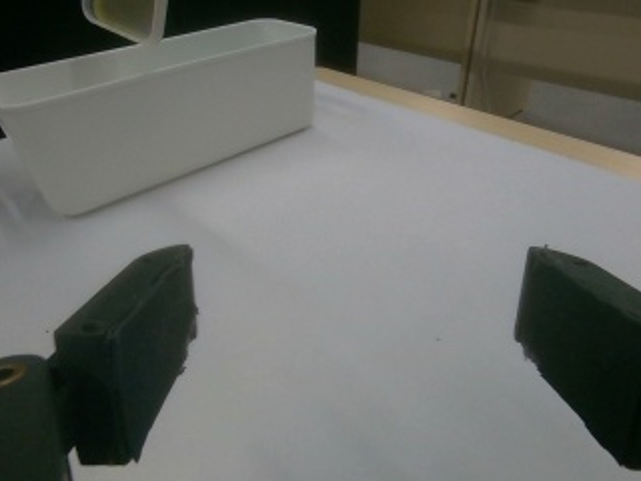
Find the distance between the spot at 445,359 and the camera. Report lengths in mm.
Answer: 223 millimeters
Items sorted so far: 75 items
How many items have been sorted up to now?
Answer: 75 items
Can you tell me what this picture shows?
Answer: Two dark gripper fingers are held open over a white surface, with a long white container and part of another clear or pale container behind them.
Report the depth value at the bin @ 153,107. Report lengths in mm.
Answer: 326 millimeters
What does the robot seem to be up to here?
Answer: Unclear; its open gripper is holding nothing
how far away is the spot at 157,55 from the camera in this shot
Report lengths in mm.
Answer: 401 millimeters
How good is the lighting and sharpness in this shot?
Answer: The image is rather dim and slightly soft, but the main shapes are easy to make out.
